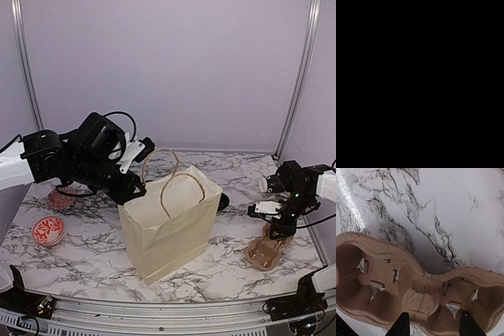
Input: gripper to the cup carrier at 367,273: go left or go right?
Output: left
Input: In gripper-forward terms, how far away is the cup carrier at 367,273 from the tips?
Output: 0.071 metres
